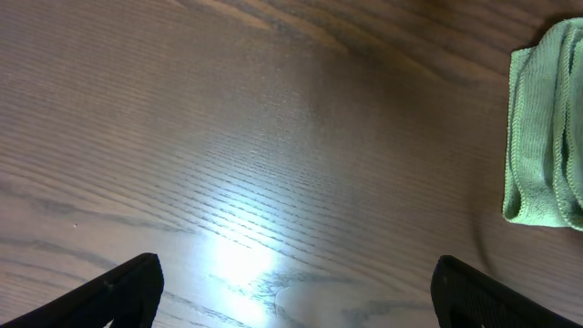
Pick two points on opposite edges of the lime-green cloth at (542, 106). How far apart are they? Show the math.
True size: about 14.6 cm
Endpoints: (542, 37), (542, 225)
Size in the image = 225 - 37 = 188 px
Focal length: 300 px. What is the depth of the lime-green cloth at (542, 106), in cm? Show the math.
Distance from the camera = focal length * true size / size in the image = 300 * 14.6 / 188 = 23.3 cm
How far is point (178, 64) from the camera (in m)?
0.239
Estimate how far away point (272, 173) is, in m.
0.248
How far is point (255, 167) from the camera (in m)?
0.248
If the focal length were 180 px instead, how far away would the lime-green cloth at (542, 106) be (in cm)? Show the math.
Distance from the camera = focal length * true size / size in the image = 180 * 14.6 / 188 = 14.0 cm
